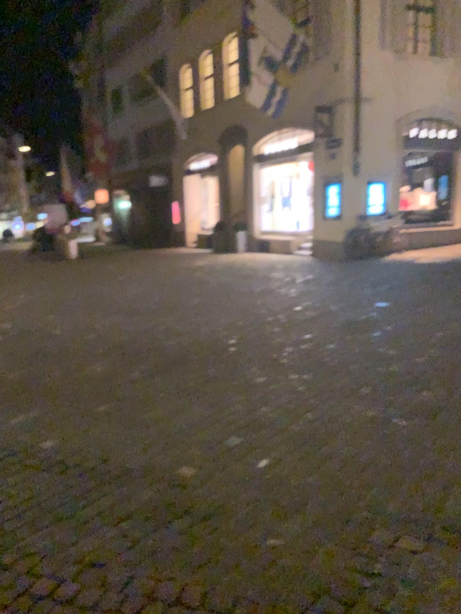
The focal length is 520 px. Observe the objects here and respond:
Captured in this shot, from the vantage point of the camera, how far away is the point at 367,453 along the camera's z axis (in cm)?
313

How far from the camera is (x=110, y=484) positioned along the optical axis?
9.52 feet

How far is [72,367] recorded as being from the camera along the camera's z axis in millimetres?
4984

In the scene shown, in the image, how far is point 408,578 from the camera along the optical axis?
2098mm

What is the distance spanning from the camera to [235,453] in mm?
3191

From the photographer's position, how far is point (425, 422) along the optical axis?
352 cm

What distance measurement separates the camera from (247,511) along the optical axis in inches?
102

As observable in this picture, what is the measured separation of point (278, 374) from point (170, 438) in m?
1.41

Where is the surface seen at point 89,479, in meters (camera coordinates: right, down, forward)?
(-0.80, 1.03, 2.96)

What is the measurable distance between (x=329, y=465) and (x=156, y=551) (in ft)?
3.76

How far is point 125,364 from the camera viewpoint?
498 cm

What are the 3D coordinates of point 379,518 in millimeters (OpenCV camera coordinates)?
(722, 1051, 2502)

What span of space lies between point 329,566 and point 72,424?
2194 millimetres

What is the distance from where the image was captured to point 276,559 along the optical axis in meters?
2.24

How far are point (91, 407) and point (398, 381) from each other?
2482 mm

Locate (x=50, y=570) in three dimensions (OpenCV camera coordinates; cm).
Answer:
(-77, 117, 223)

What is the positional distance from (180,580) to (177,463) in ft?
3.26
